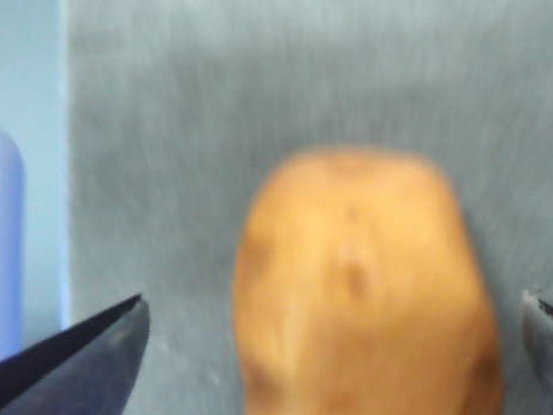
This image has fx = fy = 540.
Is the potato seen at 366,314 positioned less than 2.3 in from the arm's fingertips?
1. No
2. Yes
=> 2
